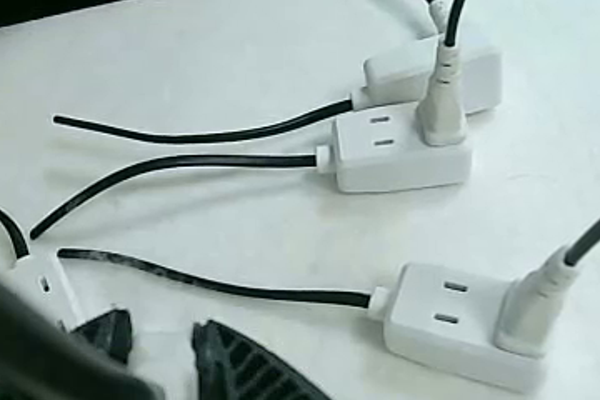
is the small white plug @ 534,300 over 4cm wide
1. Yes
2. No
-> 2
